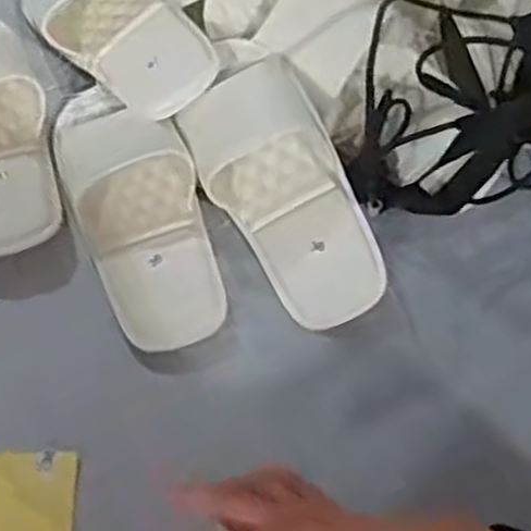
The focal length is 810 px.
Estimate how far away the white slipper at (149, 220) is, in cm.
60.3
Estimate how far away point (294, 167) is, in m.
0.587
